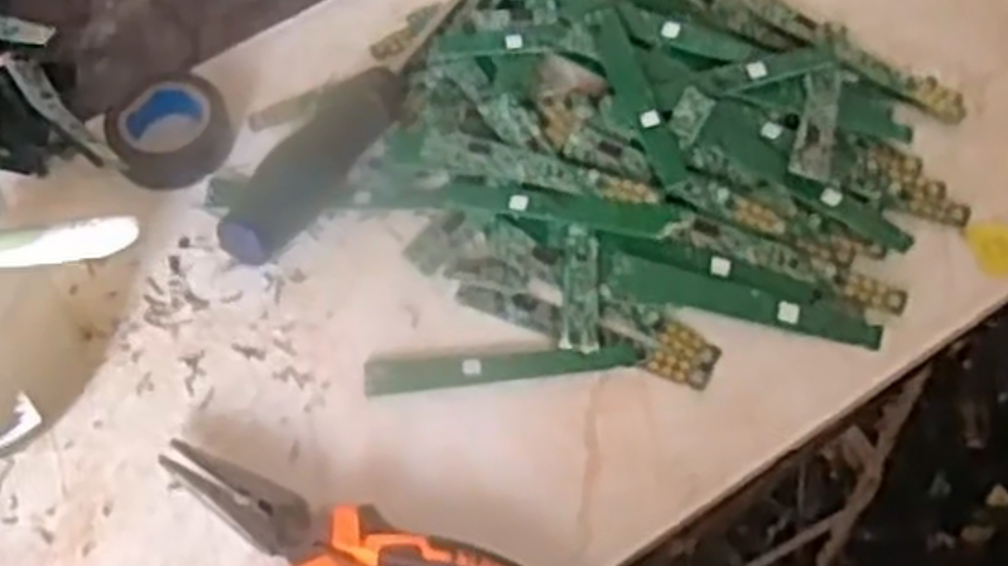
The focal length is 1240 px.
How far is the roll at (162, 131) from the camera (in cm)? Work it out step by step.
Edge pixels: (119, 163), (226, 105)
Physical span ≈ 5.2 cm
Span in the image = √((226 − 119)² + (163 − 105)²) = 122 px
Depth = focal length × physical span / span in the image = 1240 × 5.2 / 122 = 52.9 cm
